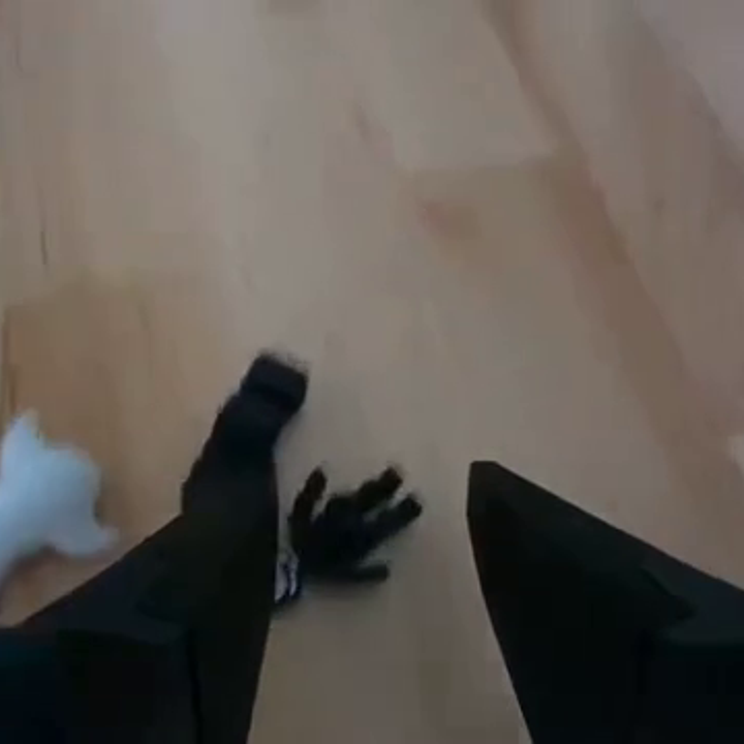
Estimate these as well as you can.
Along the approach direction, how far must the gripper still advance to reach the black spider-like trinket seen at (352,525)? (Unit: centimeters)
0.9cm
